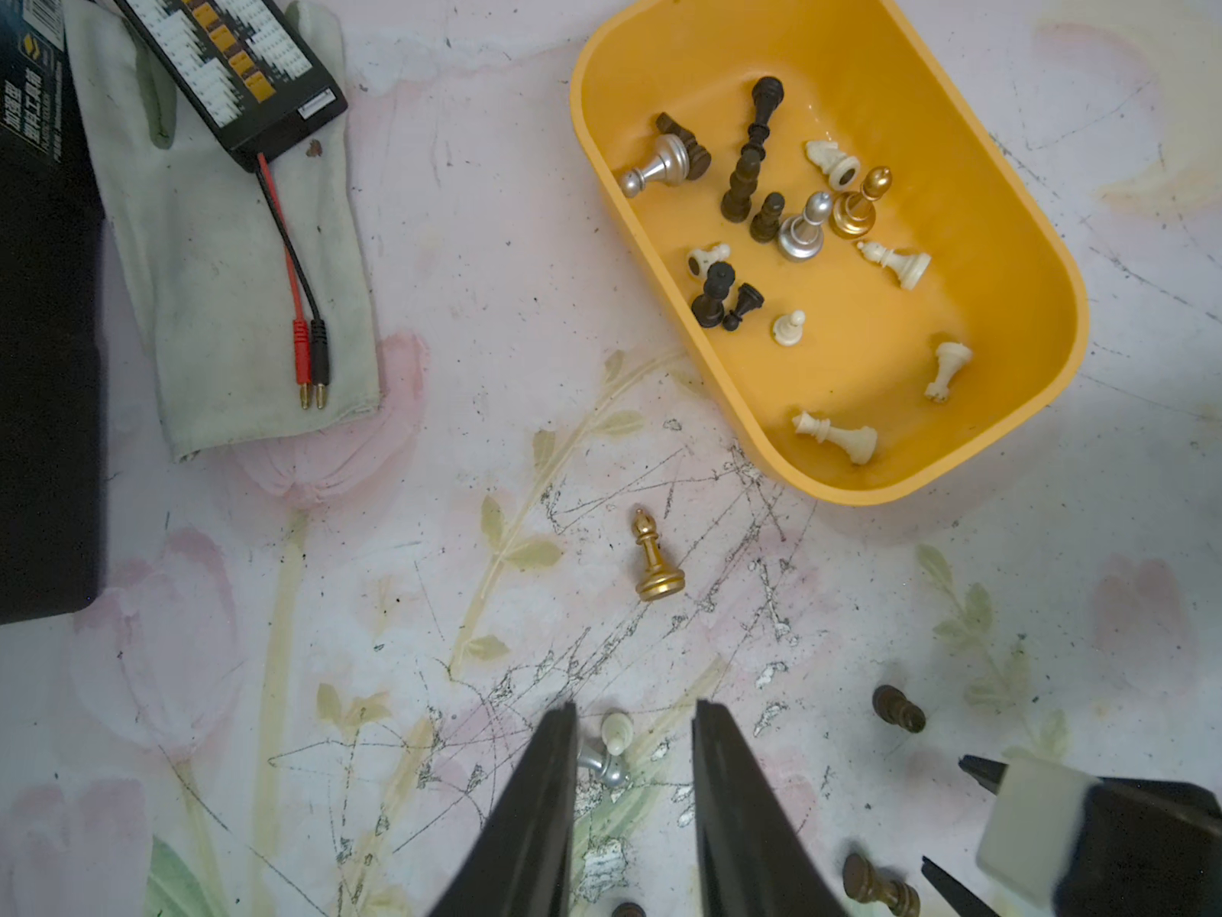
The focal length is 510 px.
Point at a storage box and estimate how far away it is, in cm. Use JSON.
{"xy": [968, 143], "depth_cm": 23.9}
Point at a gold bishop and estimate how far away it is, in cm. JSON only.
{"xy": [655, 560], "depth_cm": 25.6}
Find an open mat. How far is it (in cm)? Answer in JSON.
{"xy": [1103, 635], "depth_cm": 26.6}
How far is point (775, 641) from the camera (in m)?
0.264
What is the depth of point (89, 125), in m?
0.270
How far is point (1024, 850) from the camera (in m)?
0.116
